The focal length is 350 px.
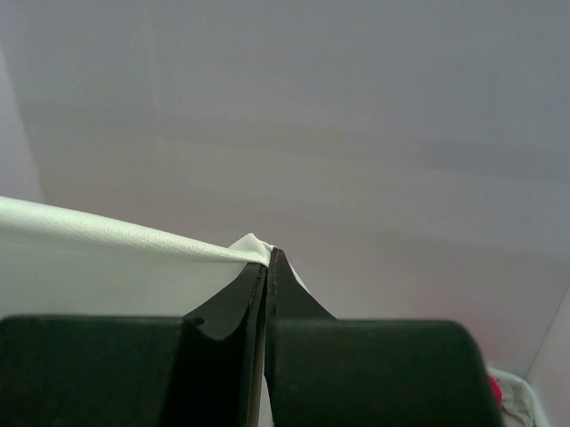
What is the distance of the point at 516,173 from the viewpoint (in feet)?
1.835

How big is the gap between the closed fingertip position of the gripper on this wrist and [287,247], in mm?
608

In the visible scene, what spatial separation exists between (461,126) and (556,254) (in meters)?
0.280

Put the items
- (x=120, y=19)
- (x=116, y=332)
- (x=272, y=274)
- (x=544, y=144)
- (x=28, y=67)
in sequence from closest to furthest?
(x=116, y=332)
(x=272, y=274)
(x=544, y=144)
(x=120, y=19)
(x=28, y=67)

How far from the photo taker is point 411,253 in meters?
0.674

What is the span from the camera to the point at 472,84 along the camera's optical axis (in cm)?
52.8

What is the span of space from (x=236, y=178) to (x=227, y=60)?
22.5 centimetres

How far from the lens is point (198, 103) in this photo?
26.81 inches

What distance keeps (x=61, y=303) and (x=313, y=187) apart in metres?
0.505

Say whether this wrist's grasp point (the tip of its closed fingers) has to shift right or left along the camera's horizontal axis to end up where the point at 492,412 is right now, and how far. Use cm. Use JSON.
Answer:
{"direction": "right", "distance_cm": 2.4}

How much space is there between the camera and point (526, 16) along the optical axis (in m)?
0.475

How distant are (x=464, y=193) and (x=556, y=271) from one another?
0.215 meters

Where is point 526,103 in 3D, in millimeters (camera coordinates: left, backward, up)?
(-362, -516, 173)

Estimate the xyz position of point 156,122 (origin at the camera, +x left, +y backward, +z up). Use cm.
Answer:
(27.0, -72.7, 20.2)

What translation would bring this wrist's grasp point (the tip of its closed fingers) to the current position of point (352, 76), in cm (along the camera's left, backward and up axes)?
(-11.7, -42.6, 25.3)

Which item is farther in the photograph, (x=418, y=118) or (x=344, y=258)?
(x=344, y=258)

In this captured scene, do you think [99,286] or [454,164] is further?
[454,164]

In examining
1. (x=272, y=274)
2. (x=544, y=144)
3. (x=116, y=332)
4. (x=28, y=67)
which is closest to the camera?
(x=116, y=332)

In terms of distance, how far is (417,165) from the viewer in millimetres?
603

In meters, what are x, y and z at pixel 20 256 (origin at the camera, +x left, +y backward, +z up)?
(0.170, -0.221, -0.024)

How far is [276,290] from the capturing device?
0.314ft

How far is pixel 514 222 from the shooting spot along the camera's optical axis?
1.942 ft

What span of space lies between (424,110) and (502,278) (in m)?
0.344

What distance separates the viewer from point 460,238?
24.92 inches

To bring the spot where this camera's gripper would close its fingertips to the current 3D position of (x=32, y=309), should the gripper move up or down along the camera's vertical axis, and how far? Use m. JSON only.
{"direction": "down", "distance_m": 0.046}

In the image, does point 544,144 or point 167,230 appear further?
point 167,230

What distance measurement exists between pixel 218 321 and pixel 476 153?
0.605 metres
